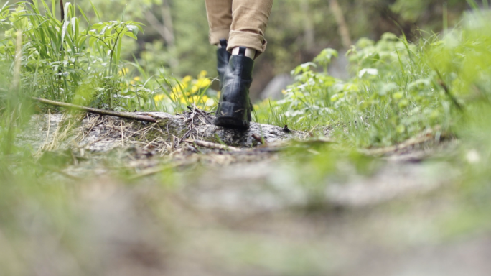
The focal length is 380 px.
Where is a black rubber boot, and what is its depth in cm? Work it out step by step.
Location: (235, 93)
Opposite edges: (231, 128), (242, 47)
Apparent size = sqrt((242 - 231)^2 + (128 - 47)^2) = 82 px
Physical size: about 18.1 cm
Distance = focal length * physical size / apparent size = 380 * 18.1 / 82 = 83.9 cm
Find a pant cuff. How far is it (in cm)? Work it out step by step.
Location: (247, 41)
Opposite edges: (228, 38), (266, 44)
Apparent size = sqrt((266 - 228)^2 + (44 - 38)^2) = 38 px
Physical size: about 8.8 cm
Distance = focal length * physical size / apparent size = 380 * 8.8 / 38 = 88.0 cm
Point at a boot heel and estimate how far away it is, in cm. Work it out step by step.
Location: (231, 116)
Opposite edges: (217, 114), (248, 122)
Apparent size = sqrt((248 - 217)^2 + (122 - 114)^2) = 32 px
Physical size: about 7.1 cm
Distance = focal length * physical size / apparent size = 380 * 7.1 / 32 = 84.3 cm
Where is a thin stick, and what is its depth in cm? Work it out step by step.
Location: (96, 110)
Opposite edges: (33, 98), (156, 121)
Apparent size = sqrt((156 - 33)^2 + (121 - 98)^2) = 125 px
Physical size: about 27.5 cm
Distance = focal length * physical size / apparent size = 380 * 27.5 / 125 = 83.6 cm
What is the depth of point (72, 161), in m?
0.62
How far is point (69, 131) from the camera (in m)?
0.80
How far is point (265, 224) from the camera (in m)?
0.41
